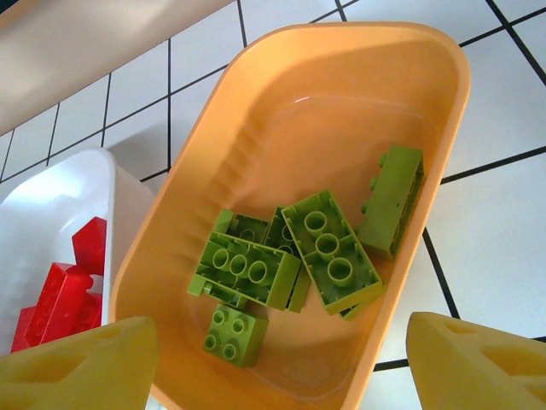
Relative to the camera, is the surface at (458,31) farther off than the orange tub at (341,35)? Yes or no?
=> Yes.
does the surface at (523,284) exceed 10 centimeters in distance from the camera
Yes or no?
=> Yes.
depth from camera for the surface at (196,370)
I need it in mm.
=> Approximately 209 millimeters.
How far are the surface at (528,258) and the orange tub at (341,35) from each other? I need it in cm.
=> They're about 17.3 centimeters apart.
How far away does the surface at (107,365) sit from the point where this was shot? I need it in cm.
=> The surface at (107,365) sits about 6.8 centimeters away.
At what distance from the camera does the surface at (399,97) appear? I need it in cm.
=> Roughly 23.7 centimeters.
